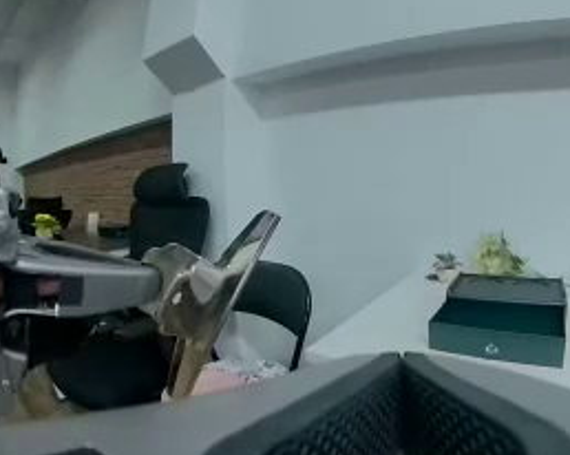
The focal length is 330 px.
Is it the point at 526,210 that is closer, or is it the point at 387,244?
the point at 526,210

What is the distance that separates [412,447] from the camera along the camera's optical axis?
95 millimetres

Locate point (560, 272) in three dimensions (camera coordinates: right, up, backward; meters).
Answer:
(0.787, -0.157, -0.756)

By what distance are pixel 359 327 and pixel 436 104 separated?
0.732 m

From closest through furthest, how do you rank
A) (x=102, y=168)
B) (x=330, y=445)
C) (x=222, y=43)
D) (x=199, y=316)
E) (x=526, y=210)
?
1. (x=330, y=445)
2. (x=199, y=316)
3. (x=526, y=210)
4. (x=222, y=43)
5. (x=102, y=168)

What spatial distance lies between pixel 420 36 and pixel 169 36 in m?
1.021

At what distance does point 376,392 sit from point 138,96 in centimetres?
219.6

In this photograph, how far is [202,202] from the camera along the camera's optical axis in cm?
139.0

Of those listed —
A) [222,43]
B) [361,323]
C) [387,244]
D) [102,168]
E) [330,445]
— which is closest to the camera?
[330,445]

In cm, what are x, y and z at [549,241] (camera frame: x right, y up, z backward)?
(75.3, -5.9, -76.8)

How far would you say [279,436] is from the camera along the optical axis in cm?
7.1

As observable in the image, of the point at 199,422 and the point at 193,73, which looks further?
the point at 193,73

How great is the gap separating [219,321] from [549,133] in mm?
968

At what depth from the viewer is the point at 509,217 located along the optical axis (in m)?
0.840

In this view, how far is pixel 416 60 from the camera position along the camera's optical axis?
96.4 cm

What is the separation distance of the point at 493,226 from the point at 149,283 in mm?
955

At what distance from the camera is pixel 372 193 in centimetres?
114.2

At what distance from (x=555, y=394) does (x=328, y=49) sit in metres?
1.139

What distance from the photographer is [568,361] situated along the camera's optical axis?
401 mm

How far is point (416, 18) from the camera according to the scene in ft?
2.626

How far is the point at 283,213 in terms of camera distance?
1428 millimetres

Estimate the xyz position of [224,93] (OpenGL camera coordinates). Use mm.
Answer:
(-260, 519, -1323)

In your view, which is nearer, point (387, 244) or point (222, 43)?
point (387, 244)
